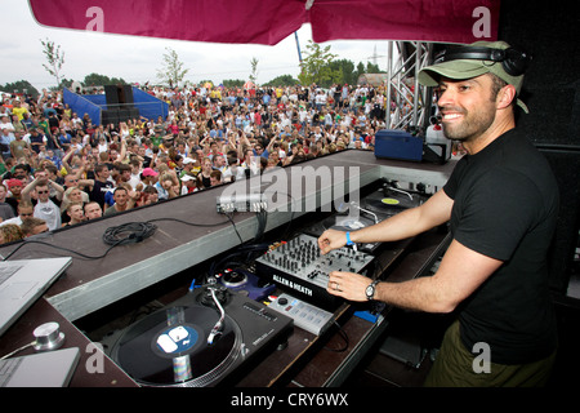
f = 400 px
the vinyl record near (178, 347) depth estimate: 92.7 centimeters.
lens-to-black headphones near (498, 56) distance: 101.1 centimeters.
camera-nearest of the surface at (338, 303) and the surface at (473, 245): The surface at (473, 245).
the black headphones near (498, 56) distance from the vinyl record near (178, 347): 106.9 centimeters.
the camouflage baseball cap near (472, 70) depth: 102.9 centimeters.
